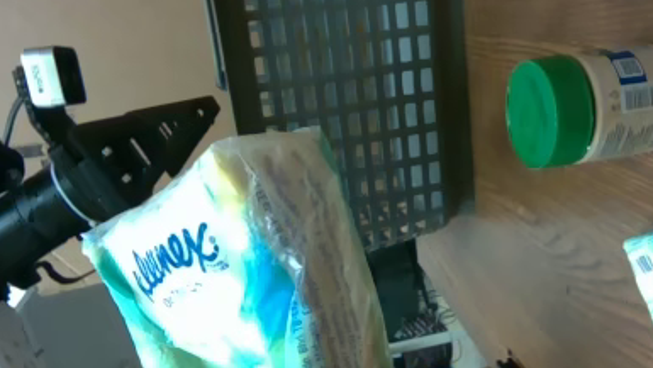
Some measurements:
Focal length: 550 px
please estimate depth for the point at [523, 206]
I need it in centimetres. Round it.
55 centimetres
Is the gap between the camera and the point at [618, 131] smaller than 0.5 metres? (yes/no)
yes
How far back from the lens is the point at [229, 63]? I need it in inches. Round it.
23 inches
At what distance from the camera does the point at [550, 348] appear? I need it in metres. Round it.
0.53 metres
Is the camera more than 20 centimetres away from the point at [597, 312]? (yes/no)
yes
